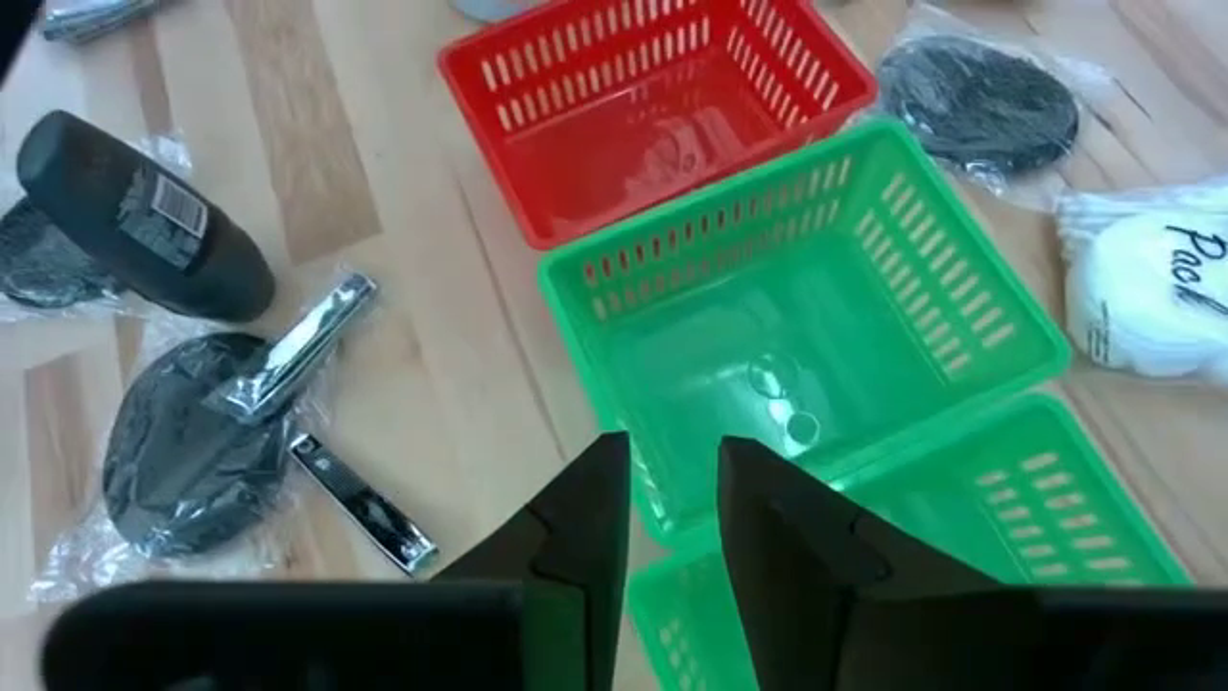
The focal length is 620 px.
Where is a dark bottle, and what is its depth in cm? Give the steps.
Location: (125, 210)
Edges: (109, 269), (179, 180)
Span in pixels = √((179 − 109)² + (269 − 180)²) = 113 px
Physical span ≈ 4.0 cm
Distance from the camera = focal length × physical span / span in pixels = 620 × 4.0 / 113 = 21.9 cm
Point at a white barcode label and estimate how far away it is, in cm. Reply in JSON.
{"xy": [177, 202], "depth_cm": 22.9}
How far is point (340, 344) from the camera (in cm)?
28.4
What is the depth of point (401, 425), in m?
0.268
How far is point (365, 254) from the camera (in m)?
0.300
